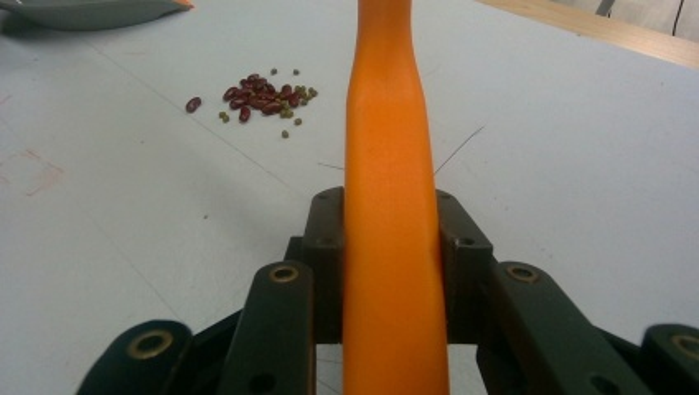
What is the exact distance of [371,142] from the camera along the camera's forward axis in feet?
0.31

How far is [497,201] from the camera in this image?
0.708 feet

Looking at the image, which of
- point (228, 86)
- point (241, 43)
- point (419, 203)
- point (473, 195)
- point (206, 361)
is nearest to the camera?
point (206, 361)

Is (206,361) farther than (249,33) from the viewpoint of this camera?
No

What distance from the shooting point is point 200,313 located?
175 mm

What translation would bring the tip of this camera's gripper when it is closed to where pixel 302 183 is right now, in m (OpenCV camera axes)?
(-0.038, -0.015, 0.112)

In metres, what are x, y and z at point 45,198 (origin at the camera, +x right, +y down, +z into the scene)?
(-0.186, 0.001, 0.218)

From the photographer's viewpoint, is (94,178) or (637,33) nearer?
(94,178)

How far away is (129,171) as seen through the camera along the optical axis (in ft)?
0.76

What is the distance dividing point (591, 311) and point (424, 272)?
146mm

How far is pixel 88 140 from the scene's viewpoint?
249 mm

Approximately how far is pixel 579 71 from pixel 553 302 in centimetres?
30.7

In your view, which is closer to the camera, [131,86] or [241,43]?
[131,86]

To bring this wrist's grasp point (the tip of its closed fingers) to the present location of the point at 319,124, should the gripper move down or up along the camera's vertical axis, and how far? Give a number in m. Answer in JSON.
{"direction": "up", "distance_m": 0.059}

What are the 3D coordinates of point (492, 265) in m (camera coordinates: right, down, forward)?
(0.030, 0.014, 0.074)

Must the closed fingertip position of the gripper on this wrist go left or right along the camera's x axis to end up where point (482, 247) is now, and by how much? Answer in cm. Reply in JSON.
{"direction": "right", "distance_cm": 1.9}

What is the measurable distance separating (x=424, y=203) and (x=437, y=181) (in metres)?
0.14

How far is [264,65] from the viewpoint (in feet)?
0.99

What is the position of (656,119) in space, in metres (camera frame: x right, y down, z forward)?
(0.225, -0.057, 0.260)

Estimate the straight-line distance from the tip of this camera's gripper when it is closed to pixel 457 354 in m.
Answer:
0.09

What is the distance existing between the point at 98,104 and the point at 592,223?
0.35 m

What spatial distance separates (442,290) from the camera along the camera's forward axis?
0.08 metres

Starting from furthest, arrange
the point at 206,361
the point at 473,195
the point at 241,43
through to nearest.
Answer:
the point at 241,43, the point at 473,195, the point at 206,361

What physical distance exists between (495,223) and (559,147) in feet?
0.28

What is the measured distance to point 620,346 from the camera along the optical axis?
0.06 metres

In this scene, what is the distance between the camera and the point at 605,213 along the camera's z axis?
0.689 ft

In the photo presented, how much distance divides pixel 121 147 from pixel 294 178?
0.410 feet
